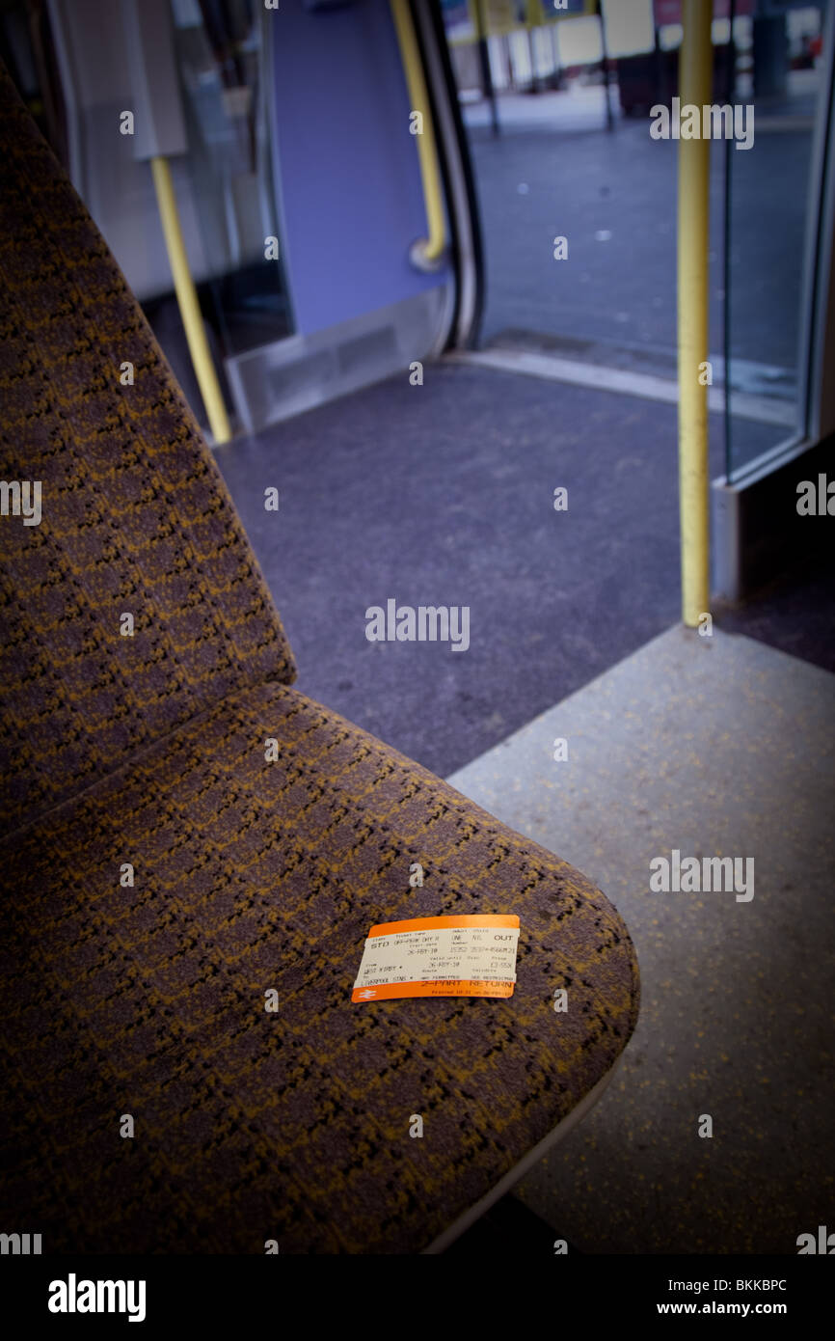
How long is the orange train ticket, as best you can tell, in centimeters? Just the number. 8.3
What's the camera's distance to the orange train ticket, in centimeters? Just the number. 77.1
